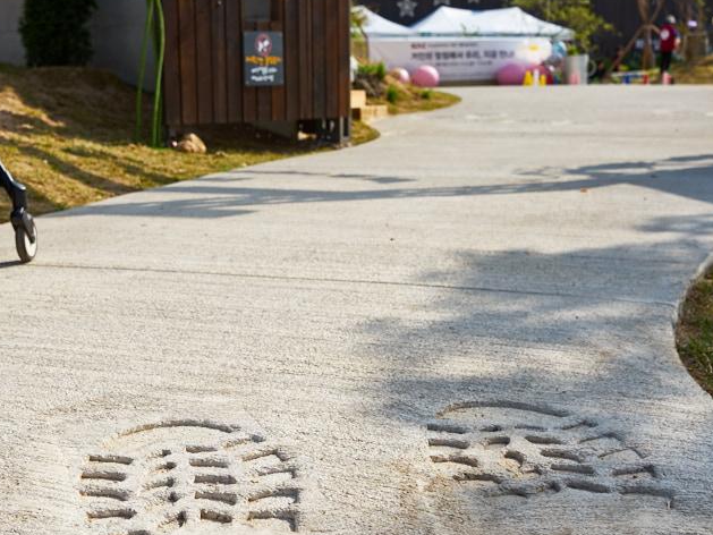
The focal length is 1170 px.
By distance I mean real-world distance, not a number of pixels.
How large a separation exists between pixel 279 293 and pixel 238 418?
148 centimetres

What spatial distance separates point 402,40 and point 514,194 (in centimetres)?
1682

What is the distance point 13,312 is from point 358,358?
4.33 ft

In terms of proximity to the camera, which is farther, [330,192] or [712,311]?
[330,192]

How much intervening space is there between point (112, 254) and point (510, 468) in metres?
2.92

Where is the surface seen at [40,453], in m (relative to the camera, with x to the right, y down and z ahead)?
(-0.71, 0.42, 2.59)

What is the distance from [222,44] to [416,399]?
22.3 ft

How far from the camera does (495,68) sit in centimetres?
2368

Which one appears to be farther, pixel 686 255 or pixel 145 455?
pixel 686 255

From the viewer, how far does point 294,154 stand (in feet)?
31.2

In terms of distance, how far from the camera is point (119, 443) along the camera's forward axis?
2.66 m

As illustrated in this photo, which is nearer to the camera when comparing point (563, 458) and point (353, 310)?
point (563, 458)

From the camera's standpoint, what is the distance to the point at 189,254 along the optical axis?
16.7 ft

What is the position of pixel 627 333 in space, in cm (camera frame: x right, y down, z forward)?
(83, 20, 368)

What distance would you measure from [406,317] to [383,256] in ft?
3.61

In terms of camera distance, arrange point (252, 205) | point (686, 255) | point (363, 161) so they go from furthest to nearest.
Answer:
point (363, 161), point (252, 205), point (686, 255)

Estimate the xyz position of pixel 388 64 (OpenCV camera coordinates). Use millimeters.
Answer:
(594, -3894, 22693)

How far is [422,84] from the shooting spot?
69.7ft

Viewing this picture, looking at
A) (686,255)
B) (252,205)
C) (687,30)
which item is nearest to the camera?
(686,255)

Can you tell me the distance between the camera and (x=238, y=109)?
31.1ft

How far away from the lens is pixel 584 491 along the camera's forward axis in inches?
95.2

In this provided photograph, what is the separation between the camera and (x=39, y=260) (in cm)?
496

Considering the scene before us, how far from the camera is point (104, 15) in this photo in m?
10.3
